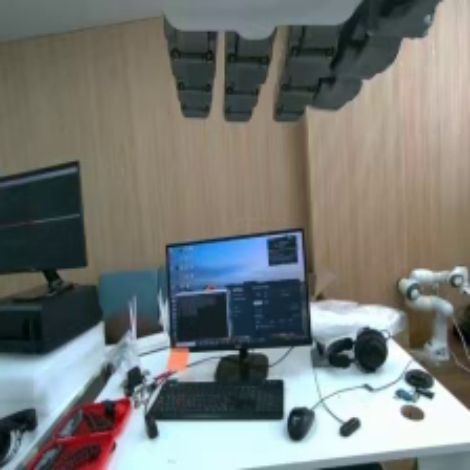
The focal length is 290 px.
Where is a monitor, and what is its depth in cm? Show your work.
Position in the image: (242, 294)
Endpoints: (170, 302), (308, 291)
Span in pixels = √((308 - 170)² + (302 - 291)²) = 138 px
Actual span ≈ 53.7 cm
Depth = focal length × actual span / span in pixels = 290 × 53.7 / 138 = 112.8 cm
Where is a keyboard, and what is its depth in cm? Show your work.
Position in the image: (175, 399)
Endpoints: (156, 399), (282, 399)
Span in pixels = 282 - 156 = 126 px
Actual span ≈ 43.3 cm
Depth = focal length × actual span / span in pixels = 290 × 43.3 / 126 = 99.7 cm
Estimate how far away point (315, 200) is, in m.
2.564
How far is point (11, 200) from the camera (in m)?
1.225
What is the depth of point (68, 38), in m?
2.731
